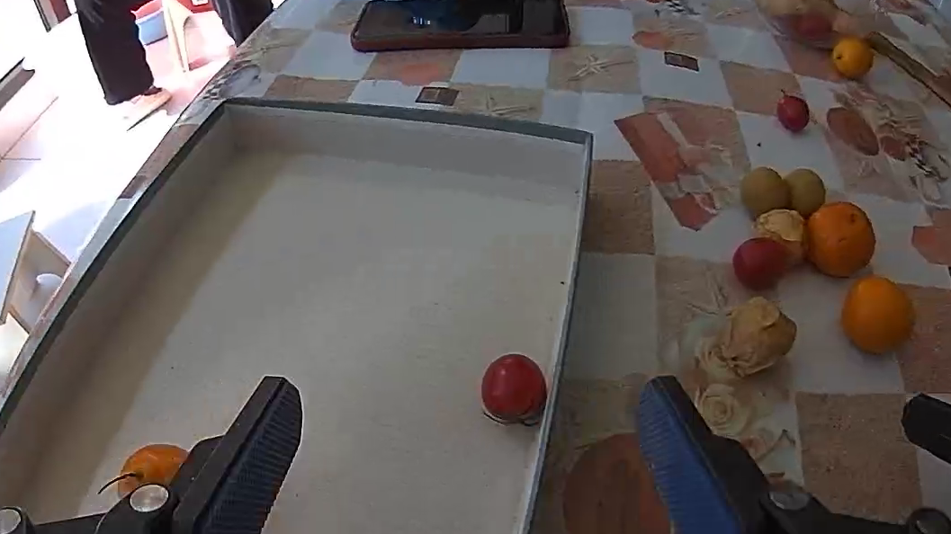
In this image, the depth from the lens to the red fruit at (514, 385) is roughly 7.3 in.
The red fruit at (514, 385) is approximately 0.9 in in width.
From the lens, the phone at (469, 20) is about 15.5 in away.
